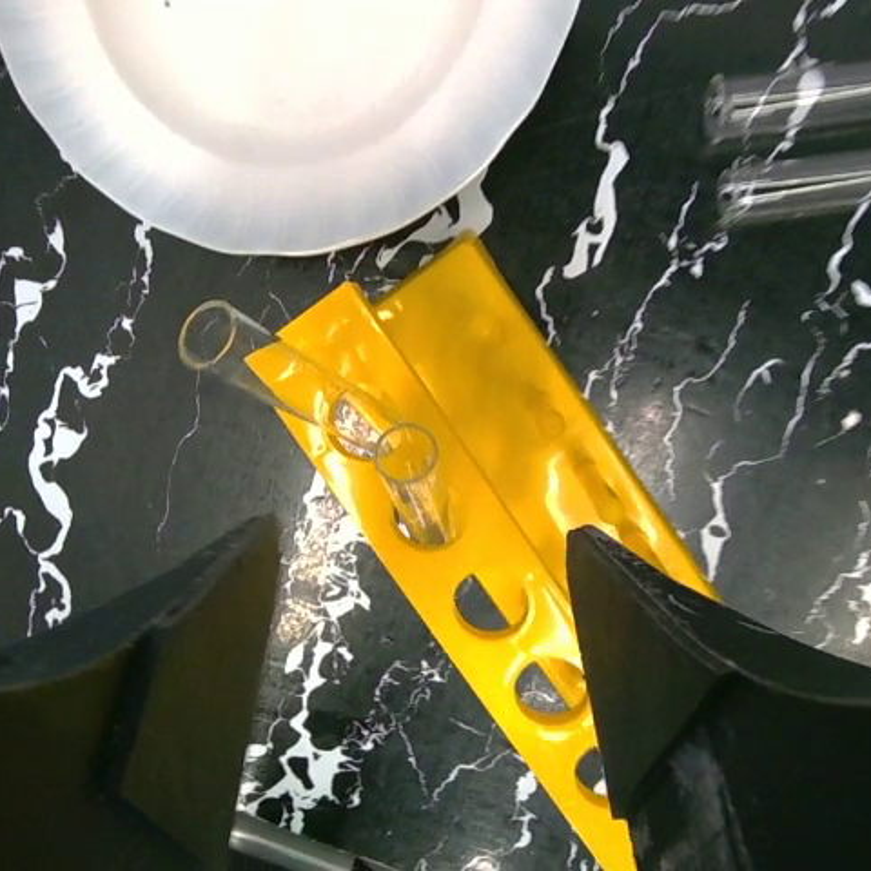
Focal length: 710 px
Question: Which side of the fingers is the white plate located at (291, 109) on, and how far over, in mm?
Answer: Left by 54 millimeters.

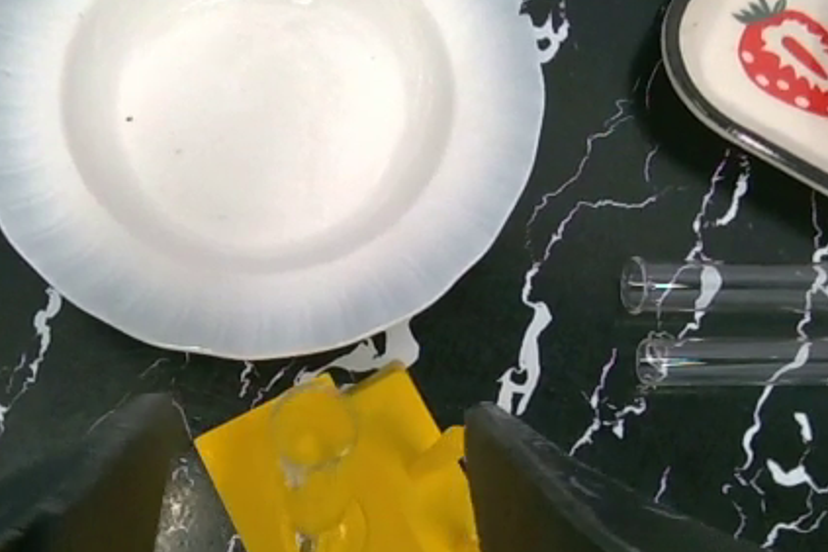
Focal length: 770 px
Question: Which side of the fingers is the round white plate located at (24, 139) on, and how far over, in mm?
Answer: Left by 107 millimeters.

